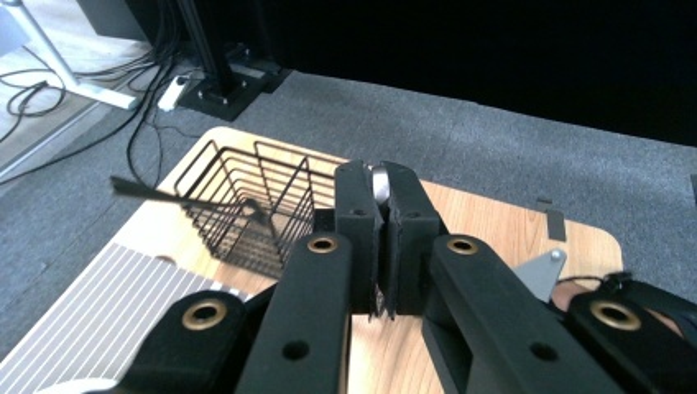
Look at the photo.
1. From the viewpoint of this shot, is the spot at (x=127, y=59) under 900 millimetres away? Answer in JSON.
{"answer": false}
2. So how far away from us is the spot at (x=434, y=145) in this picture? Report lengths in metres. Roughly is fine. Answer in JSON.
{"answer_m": 1.43}
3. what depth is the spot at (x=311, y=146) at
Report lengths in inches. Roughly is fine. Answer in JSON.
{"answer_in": 57}
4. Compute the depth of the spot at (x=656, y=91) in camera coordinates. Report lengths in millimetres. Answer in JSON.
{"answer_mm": 1069}
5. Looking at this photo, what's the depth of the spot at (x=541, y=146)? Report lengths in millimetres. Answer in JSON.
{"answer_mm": 1416}
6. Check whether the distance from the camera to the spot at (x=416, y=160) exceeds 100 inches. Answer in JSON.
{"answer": false}
